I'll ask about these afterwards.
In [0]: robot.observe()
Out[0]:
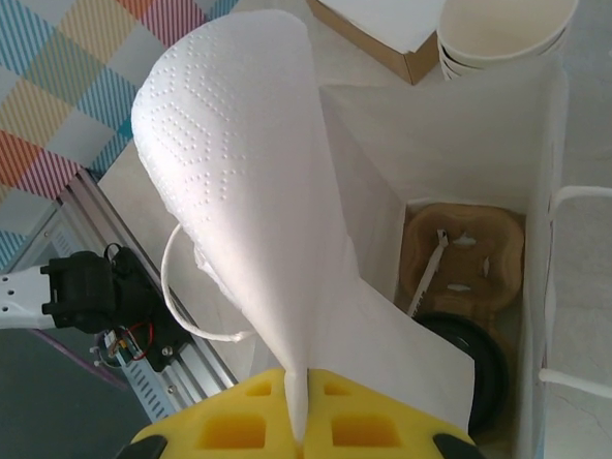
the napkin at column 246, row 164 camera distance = 7.9cm
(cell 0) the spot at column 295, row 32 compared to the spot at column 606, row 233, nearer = The spot at column 295, row 32
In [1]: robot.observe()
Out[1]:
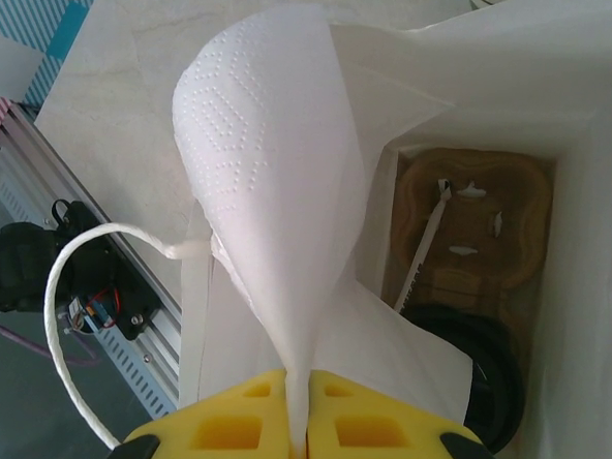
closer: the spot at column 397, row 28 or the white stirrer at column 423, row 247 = The white stirrer at column 423, row 247
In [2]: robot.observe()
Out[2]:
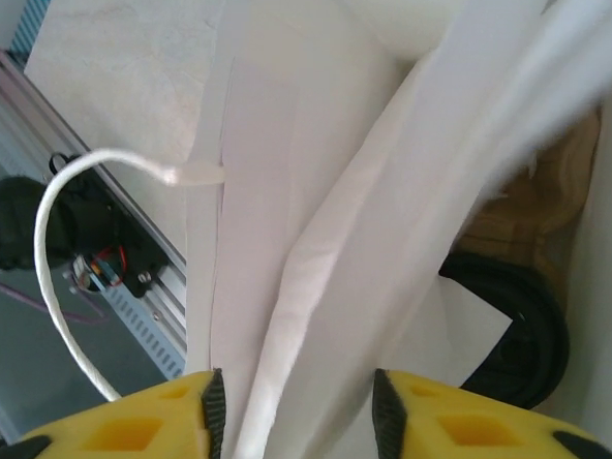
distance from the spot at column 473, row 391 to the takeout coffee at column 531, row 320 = 4.8cm
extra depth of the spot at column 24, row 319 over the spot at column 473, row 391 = 37.5cm
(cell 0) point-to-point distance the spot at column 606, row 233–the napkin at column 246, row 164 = 41.5cm
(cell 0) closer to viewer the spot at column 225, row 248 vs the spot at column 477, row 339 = The spot at column 225, row 248
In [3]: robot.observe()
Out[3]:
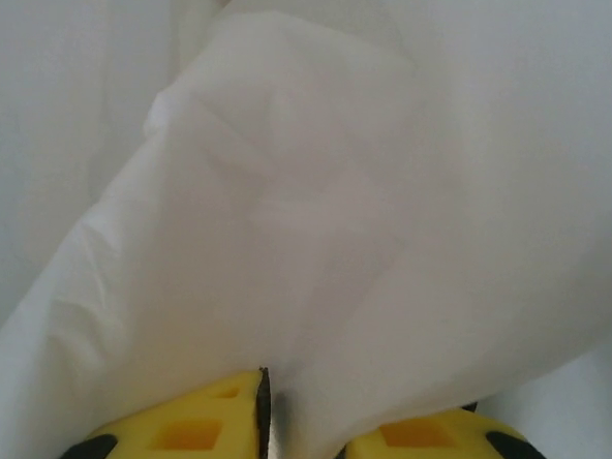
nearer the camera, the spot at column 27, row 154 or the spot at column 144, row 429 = The spot at column 144, row 429
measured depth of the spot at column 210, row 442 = 6.7cm
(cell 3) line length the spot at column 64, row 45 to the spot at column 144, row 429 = 25.0cm
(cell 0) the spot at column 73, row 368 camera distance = 60.5cm
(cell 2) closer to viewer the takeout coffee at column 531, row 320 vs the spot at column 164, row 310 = The takeout coffee at column 531, row 320
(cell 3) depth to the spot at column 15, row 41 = 23.7cm
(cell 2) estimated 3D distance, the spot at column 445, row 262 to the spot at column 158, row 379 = 40.2cm
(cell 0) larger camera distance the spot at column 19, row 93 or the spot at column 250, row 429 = The spot at column 19, row 93
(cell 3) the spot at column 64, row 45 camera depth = 23.5cm
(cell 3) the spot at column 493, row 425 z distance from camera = 6.4cm
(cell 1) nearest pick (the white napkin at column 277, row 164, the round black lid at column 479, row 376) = The white napkin
